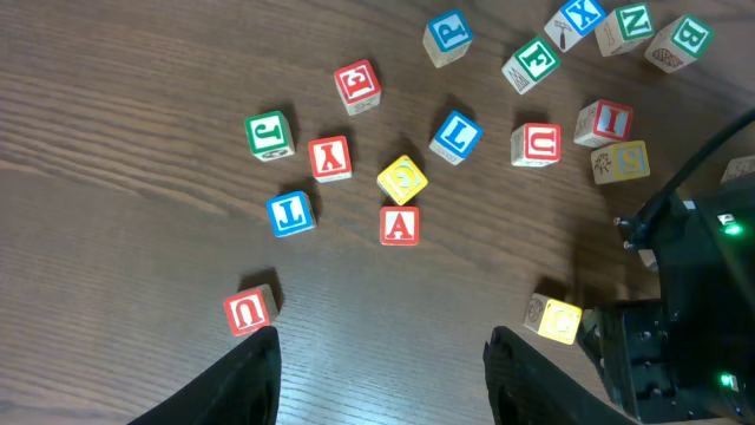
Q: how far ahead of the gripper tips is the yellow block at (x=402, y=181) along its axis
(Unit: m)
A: 0.215 m
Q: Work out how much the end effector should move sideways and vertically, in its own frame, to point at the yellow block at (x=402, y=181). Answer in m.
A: 0.018 m right; 0.040 m down
